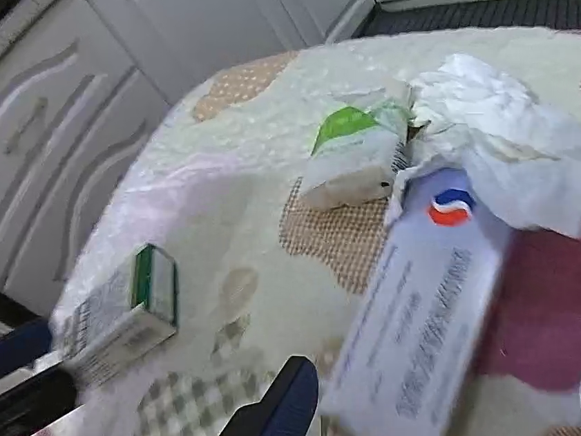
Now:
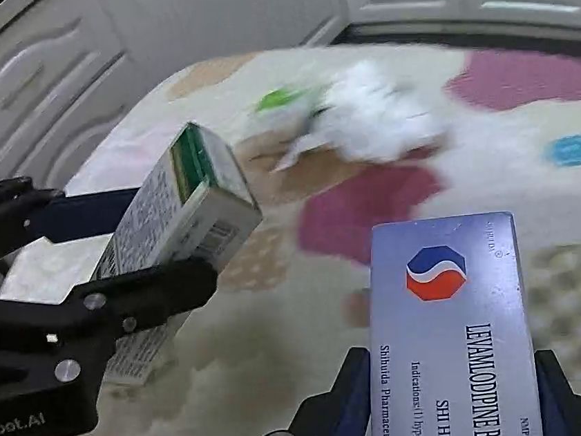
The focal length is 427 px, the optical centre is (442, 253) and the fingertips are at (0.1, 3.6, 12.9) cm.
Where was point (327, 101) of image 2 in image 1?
[424, 114]
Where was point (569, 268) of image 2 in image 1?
out of view
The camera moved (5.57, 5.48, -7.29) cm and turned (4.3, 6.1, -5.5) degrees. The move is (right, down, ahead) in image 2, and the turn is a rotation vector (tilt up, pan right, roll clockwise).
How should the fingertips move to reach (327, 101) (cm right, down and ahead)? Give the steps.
Same point in image 1: (424, 114)
Lens distortion: too large to triangulate
Estimated depth ≈ 26.7 cm
Right of the camera ≈ -7.8 cm
Down from the camera ≈ -10.3 cm
Offset = (right, down, depth) − fingertips = (-7.8, -10.3, 26.7) − (0.1, 3.6, 12.9) = (-7.9, -13.9, 13.8) cm
Between the fingers? no
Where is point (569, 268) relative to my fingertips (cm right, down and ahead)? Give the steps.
Same point in image 1: out of view, so can't triangulate
Estimated depth ≈ 19.3 cm
Right of the camera ≈ 5.9 cm
Down from the camera ≈ 0.7 cm
Offset = (right, down, depth) − fingertips = (5.9, 0.7, 19.3) − (0.1, 3.6, 12.9) = (5.8, -2.9, 6.4) cm
Between the fingers? no
